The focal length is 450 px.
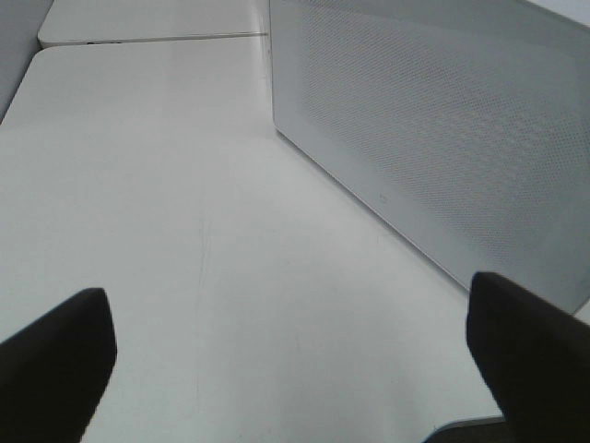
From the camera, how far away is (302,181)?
1.679ft

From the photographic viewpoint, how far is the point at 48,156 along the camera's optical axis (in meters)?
0.548

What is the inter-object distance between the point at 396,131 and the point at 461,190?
7.3cm

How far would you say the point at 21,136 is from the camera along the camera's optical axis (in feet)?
1.883

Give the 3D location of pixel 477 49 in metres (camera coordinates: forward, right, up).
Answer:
(0.290, 0.116, 0.096)

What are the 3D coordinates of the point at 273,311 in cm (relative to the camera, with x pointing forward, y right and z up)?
(40.6, -1.8, -9.8)

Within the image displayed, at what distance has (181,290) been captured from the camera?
42.3 cm

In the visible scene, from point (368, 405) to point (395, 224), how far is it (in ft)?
0.572

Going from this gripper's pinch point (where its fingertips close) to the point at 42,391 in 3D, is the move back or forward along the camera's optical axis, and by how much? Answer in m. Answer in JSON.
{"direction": "back", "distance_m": 0.031}

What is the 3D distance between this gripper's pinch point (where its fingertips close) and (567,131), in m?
0.227

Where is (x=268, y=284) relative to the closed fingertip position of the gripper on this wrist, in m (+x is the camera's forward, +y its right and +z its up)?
(0.304, -0.023, -0.046)

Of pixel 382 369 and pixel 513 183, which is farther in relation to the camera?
pixel 382 369

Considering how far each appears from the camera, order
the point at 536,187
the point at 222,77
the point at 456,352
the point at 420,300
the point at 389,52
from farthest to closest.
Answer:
the point at 222,77 → the point at 420,300 → the point at 456,352 → the point at 389,52 → the point at 536,187

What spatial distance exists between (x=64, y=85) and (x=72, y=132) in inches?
4.37

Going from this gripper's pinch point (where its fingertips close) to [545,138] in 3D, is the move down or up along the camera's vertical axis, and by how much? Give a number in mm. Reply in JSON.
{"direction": "up", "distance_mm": 70}

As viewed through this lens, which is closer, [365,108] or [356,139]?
[365,108]

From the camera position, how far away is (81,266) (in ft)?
1.452

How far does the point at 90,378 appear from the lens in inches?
4.24

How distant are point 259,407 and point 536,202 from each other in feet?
0.820

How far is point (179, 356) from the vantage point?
0.381m

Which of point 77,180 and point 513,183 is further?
point 77,180

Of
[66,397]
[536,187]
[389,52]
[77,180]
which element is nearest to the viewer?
[66,397]

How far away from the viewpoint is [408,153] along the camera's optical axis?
0.387 m

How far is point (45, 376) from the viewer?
90 mm

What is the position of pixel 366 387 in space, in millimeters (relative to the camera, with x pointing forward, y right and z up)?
(361, 58, -146)

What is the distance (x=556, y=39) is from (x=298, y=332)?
0.283 meters

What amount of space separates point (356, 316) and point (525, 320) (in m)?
0.315
